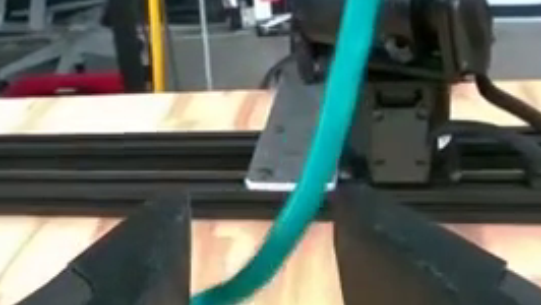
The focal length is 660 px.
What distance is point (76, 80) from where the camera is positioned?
240.6 cm

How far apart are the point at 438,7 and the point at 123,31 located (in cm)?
186.6

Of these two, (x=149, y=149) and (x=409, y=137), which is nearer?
(x=409, y=137)

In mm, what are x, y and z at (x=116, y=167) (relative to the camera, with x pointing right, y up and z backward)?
(-100, -10, -419)

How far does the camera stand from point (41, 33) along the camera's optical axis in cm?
261.3

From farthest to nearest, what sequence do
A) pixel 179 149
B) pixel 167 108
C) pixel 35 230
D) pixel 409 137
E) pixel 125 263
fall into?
pixel 167 108 > pixel 179 149 > pixel 35 230 > pixel 409 137 > pixel 125 263

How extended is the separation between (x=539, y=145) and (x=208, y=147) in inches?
7.52

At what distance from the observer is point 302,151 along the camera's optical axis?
1.298 ft

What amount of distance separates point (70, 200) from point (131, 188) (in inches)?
1.53

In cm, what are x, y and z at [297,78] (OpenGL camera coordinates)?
(1.9, 5.5, -48.6)

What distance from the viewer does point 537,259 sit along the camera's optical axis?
334 mm

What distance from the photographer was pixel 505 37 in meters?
2.78

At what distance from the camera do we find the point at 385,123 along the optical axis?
1.150ft

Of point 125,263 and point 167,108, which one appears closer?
point 125,263

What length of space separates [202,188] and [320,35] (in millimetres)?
114

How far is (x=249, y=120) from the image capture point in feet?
1.53

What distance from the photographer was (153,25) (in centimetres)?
74.3
